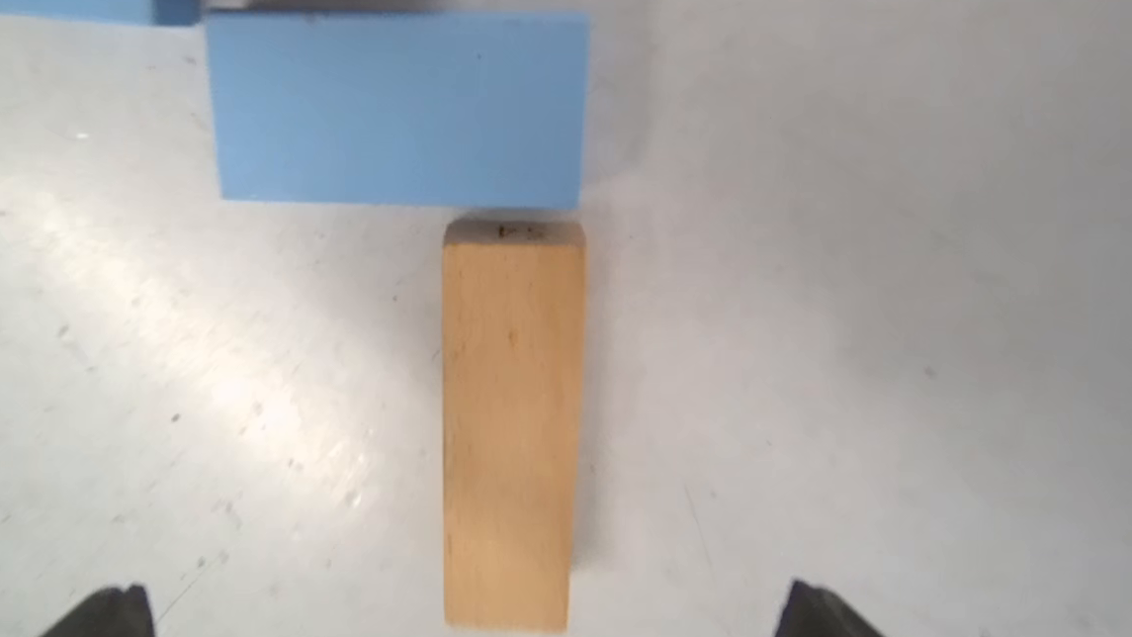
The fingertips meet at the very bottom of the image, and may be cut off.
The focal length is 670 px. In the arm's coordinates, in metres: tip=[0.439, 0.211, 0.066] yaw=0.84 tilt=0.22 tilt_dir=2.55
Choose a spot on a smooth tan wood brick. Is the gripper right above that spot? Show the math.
Smooth tan wood brick: pixel (510, 424)
Going straight down, the gripper lands at: (479, 510)
Error right in the image ≈ 0.005 m
Error up in the image ≈ 0.017 m
Image right, in the arm's axes = (cos(yaw), sin(yaw)) = (cos(0.84), sin(0.84)) = (0.667, 0.745)
Image up, in the arm's axes = (-sin(yaw), cos(yaw)) = (-0.745, 0.667)
Move = error right × image right + error up × image up = 0.005 × (0.667, 0.745) + 0.017 × (-0.745, 0.667) = (-0.009, 0.015) m
Goal = tip + move = (0.439, 0.211) + (-0.009, 0.015) = (0.430, 0.226) m
Length of the move = √((-0.009)² + 0.015²) = 0.017 m
Lined up (within 0.02 m)? 0.017 < 0.02, so yes
